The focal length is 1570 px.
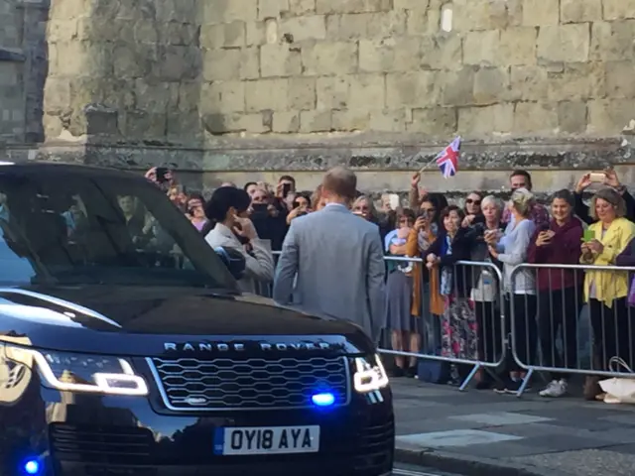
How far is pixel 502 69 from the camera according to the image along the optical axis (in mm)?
17406

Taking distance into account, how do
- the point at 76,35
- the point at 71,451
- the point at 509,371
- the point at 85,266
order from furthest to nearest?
the point at 76,35
the point at 509,371
the point at 85,266
the point at 71,451

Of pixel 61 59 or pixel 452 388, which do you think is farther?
pixel 61 59

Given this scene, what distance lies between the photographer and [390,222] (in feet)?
52.9

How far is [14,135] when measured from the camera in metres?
28.5

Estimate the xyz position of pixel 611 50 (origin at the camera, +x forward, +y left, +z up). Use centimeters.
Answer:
(1645, -308, 197)

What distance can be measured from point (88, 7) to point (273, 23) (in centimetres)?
242

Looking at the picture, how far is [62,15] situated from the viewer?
811 inches

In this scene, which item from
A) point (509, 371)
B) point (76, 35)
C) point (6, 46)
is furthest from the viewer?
point (6, 46)

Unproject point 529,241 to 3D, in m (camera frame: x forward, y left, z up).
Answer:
(13.37, -1.80, -0.03)

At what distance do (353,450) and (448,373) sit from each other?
7571 mm

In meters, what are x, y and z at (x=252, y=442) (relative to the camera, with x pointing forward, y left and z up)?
(6.59, 0.27, -0.86)

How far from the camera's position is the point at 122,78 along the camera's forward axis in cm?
2038

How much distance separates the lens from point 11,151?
74.3ft

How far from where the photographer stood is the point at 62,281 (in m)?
7.46

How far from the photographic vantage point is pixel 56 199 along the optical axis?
26.1 ft

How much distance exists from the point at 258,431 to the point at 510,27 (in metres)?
11.4

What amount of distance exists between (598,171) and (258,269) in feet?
23.0

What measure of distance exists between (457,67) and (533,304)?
5.16m

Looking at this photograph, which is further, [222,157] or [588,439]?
[222,157]

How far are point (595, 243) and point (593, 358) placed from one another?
971 millimetres

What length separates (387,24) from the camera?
18609 millimetres
